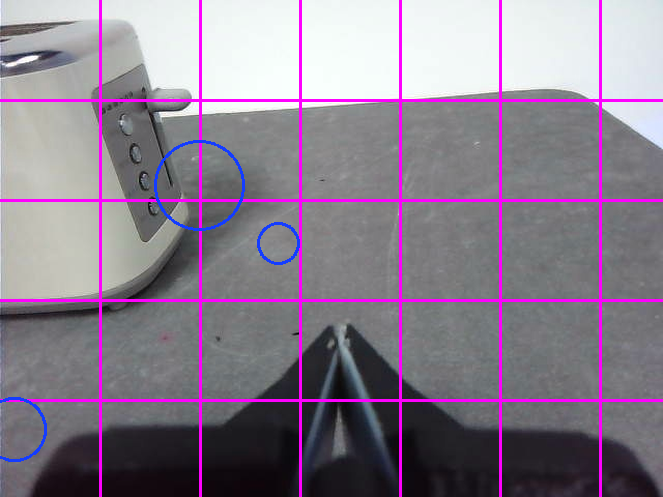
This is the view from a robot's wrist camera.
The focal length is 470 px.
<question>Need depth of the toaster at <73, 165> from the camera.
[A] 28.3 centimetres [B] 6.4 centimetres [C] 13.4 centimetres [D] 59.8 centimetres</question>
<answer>A</answer>
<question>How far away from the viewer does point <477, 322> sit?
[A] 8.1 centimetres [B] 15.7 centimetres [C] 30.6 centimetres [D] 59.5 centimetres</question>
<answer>C</answer>
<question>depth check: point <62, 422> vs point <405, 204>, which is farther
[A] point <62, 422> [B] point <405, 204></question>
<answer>B</answer>
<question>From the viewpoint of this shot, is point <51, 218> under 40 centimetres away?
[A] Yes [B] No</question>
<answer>A</answer>
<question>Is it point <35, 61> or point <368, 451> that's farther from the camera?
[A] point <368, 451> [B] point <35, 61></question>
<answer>B</answer>
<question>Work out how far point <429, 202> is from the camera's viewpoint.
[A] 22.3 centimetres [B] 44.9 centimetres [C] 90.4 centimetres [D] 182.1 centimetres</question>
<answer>B</answer>
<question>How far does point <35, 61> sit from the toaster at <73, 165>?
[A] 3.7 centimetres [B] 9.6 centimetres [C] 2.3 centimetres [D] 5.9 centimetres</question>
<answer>D</answer>
